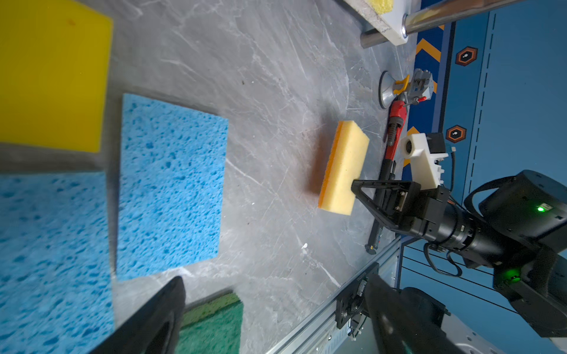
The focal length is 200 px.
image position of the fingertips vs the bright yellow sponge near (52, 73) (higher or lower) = lower
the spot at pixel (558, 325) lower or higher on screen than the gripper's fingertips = lower
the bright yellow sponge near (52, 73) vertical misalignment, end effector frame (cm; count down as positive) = -8.5
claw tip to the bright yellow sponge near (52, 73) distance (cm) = 14.6
